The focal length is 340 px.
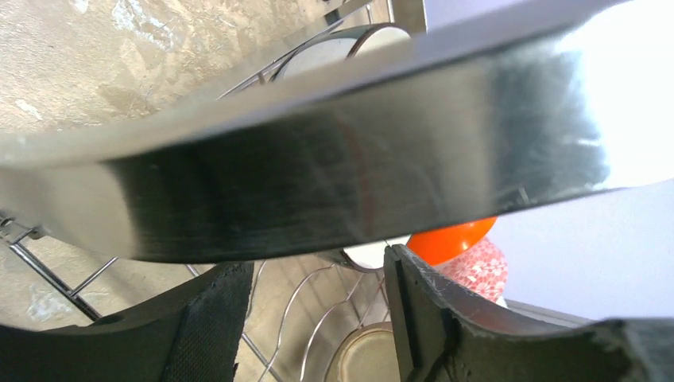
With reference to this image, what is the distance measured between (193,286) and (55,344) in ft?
0.179

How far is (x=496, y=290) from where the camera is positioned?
0.278 meters

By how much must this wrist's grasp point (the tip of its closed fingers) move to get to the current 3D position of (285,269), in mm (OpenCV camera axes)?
(-37, 34, 123)

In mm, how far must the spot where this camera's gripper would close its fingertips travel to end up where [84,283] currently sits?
111

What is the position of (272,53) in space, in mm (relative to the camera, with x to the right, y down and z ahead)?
(-49, -99, 240)

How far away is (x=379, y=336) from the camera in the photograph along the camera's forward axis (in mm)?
241

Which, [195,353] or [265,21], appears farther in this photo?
[265,21]

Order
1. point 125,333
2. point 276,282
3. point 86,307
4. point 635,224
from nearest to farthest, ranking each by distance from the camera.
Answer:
point 125,333, point 86,307, point 276,282, point 635,224

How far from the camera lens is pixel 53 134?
13.8 cm

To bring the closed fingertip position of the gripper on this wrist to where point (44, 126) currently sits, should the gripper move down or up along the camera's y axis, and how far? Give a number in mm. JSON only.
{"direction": "up", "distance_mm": 53}

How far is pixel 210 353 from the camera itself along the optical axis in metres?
0.101

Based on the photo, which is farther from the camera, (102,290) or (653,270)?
(653,270)

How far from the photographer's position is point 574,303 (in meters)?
0.411

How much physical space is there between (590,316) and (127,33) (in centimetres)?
52.3

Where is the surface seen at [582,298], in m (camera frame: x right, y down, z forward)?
(0.287, 0.124, 0.404)

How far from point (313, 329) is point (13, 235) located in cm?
22.9

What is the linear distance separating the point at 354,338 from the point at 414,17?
24.8 cm

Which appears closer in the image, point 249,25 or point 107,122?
point 107,122

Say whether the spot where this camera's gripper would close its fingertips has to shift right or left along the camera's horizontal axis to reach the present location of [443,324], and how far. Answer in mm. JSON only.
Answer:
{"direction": "right", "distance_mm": 32}

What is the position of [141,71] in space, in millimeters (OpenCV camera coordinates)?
(-100, -61, 168)

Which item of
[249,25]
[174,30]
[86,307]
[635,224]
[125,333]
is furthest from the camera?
[635,224]

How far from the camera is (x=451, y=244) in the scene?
235mm

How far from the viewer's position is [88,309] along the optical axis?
15.7 cm

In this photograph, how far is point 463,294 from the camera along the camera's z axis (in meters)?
0.092

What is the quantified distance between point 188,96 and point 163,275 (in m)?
0.100

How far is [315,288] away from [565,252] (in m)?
0.294

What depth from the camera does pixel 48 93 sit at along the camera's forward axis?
0.455 ft
